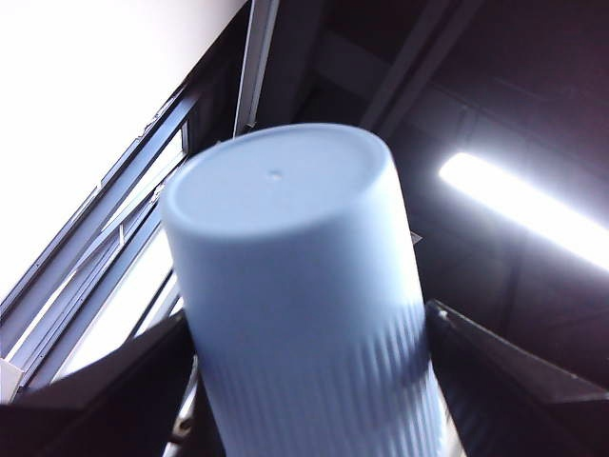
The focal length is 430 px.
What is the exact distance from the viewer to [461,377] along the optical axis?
0.350ft

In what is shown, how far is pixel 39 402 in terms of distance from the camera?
0.076 m

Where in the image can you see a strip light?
[523, 204]

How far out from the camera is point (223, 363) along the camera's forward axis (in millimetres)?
101

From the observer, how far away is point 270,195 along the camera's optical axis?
9.6 cm

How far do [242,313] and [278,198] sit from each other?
2.6 cm

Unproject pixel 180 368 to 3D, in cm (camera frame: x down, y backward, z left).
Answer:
(3.7, -11.5, 3.5)

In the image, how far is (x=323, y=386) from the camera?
0.096m

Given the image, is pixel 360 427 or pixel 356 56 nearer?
pixel 360 427

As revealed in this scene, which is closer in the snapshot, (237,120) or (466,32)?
(466,32)

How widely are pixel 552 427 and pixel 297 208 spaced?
61mm

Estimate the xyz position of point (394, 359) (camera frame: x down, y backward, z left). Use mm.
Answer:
(30, -101, -19)

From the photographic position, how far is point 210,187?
0.102 m

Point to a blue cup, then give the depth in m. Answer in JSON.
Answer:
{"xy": [296, 287], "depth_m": 0.089}

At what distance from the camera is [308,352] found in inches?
3.69

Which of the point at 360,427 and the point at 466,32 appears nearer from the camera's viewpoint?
the point at 360,427

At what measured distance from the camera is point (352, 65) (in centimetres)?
287.7

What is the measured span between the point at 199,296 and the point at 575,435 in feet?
0.247

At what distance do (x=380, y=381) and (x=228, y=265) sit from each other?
0.146 ft
